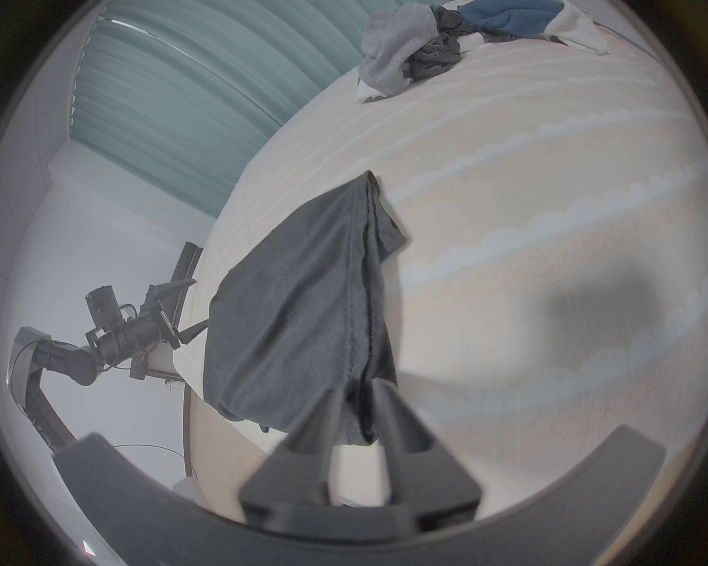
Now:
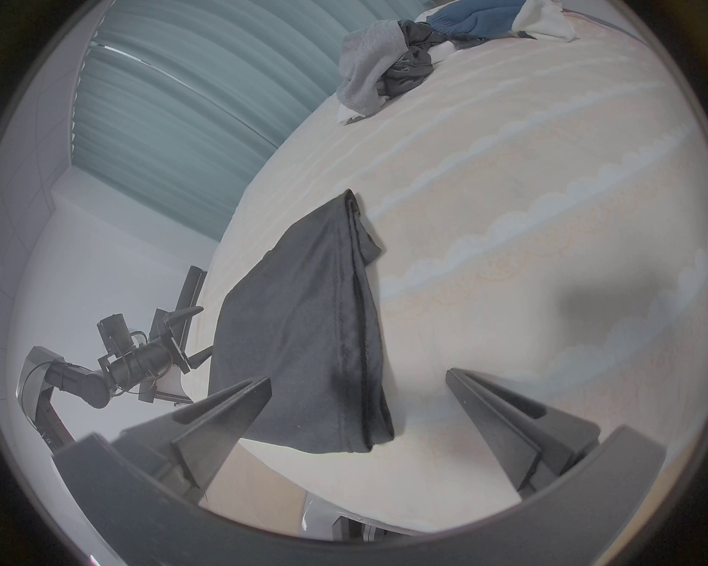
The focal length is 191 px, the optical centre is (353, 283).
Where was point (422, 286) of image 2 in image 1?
[455, 276]
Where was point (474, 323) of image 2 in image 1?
[510, 319]
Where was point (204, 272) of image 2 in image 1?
[199, 248]
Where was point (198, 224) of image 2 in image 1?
[197, 199]
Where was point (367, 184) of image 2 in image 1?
[390, 165]
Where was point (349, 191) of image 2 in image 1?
[369, 173]
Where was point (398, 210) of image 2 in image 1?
[427, 193]
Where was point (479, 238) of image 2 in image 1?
[517, 232]
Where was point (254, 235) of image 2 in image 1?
[257, 211]
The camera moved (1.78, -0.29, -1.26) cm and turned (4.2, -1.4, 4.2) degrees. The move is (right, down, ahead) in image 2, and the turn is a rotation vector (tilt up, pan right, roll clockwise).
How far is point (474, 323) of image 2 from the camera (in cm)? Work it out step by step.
In image 1: (510, 319)
Lens distortion: too large to triangulate
Depth ≈ 8.3 cm
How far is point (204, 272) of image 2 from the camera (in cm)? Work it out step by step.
In image 1: (199, 248)
Lens distortion: too large to triangulate
Depth ≈ 201.7 cm
